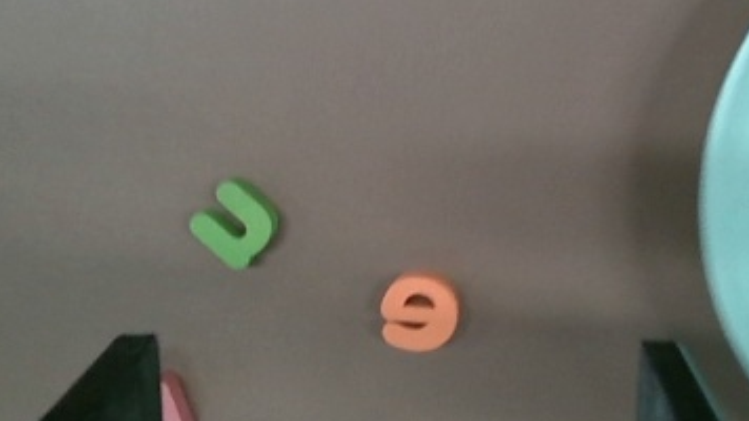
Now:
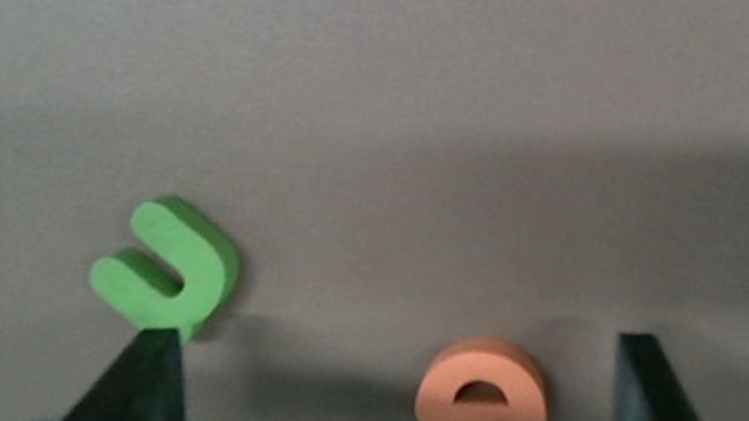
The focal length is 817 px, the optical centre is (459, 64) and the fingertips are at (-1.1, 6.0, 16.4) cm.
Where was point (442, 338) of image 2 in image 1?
[398, 268]
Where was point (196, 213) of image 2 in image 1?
[255, 189]
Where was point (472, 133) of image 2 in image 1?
[421, 144]
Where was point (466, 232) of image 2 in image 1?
[415, 206]
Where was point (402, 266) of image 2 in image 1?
[377, 224]
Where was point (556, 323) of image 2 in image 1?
[465, 262]
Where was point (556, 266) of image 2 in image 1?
[466, 228]
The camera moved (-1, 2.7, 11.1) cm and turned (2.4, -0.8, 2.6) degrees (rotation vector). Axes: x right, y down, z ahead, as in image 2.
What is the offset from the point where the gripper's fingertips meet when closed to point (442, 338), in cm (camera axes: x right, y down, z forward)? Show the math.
In image 1: (398, 268)
Lens distortion: small
Corrected for the turn = (398, 268) rotated by (-2.4, 0.8, -2.6) degrees = (419, 307)
Disparity in y = 307 − 338 = -31 px
Pixels from centre = 307 − 64 = 243 px
Depth = (focal length × move down − pixels from centre × move ahead) ÷ disparity = (817 × 2.7 − 243 × 11.1) ÷ (-31) = (2205.9 − 2697.3) ÷ (-31) = -491.4 ÷ (-31) = 15.9 cm
Right of the camera = (x − centre x) × depth ÷ focal length = (442 − 459) × 15.9 ÷ 817 = -0.3 cm
Down from the camera = (y − centre y) × depth ÷ focal length = (338 − 64) × 15.9 ÷ 817 = 5.3 cm
From the fingertips = (right, down, depth) − fingertips = (-0.3, 5.3, 15.9) − (-1.1, 6.0, 16.4) = (0.8, -0.7, -0.5) cm
Between the fingers? yes
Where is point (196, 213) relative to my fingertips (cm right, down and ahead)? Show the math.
In image 1: (255, 189)
Lens distortion: small
Corrected for the turn = (255, 189) rotated by (-2.4, 0.8, -2.6) degrees = (272, 233)
Disparity in x = 272 − 196 = 76 px
Pixels from centre = 272 − 459 = -187 px
Depth = (focal length × move right − pixels from centre × move ahead) ÷ disparity = (817 × (-1) − (-187) × 11.1) ÷ 76 = (-817 − (-2075.7)) ÷ 76 = 1258.7 ÷ 76 = 16.6 cm
Right of the camera = (x − centre x) × depth ÷ focal length = (196 − 459) × 16.6 ÷ 817 = -5.3 cm
Down from the camera = (y − centre y) × depth ÷ focal length = (213 − 64) × 16.6 ÷ 817 = 3.0 cm
From the fingertips = (right, down, depth) − fingertips = (-5.3, 3.0, 16.6) − (-1.1, 6.0, 16.4) = (-4.2, -3.0, 0.2) cm
Between the fingers? no
